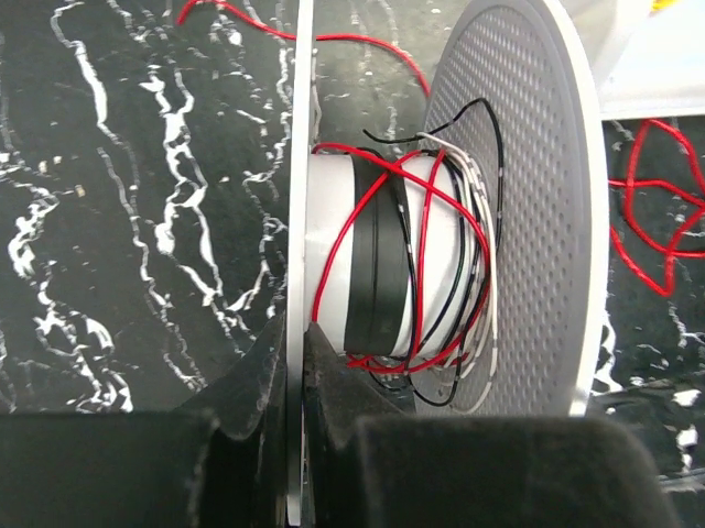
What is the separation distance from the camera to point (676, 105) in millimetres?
246

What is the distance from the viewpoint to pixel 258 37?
271 millimetres

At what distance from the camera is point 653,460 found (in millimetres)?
342

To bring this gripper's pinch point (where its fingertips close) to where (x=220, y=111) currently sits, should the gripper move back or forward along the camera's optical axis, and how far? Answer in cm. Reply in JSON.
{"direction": "forward", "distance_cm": 13.3}

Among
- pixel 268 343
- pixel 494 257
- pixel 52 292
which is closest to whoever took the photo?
pixel 268 343

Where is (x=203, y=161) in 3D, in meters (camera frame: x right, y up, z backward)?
(-0.093, 0.064, -0.289)

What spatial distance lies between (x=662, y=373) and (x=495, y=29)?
0.879ft

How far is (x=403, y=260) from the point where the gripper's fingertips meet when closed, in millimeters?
41

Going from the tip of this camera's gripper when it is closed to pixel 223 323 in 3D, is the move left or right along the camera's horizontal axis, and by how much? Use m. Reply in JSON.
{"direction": "left", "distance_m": 0.071}

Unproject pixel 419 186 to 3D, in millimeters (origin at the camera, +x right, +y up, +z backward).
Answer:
(21, 25, -156)

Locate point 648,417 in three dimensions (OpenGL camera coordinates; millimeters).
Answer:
(195, -102, -334)

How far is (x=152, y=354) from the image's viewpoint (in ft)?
1.07

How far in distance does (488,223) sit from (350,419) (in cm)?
8.8

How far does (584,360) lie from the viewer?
0.11 metres

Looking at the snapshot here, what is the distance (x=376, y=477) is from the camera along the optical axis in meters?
0.03

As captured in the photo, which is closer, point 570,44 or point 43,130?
point 570,44

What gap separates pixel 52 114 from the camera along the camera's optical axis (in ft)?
0.92

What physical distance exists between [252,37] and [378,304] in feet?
0.64

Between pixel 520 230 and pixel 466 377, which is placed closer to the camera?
pixel 520 230

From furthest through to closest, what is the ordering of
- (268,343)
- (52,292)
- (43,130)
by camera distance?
1. (52,292)
2. (43,130)
3. (268,343)

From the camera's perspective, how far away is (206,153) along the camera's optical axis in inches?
11.34

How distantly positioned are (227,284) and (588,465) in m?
0.29

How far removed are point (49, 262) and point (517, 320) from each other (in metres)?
0.31

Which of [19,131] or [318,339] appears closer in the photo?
[318,339]

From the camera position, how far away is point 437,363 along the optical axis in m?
0.17

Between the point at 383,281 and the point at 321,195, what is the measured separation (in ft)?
0.12

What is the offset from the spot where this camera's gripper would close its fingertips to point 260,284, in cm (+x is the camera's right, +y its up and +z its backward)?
(-4.3, 0.6, -16.2)
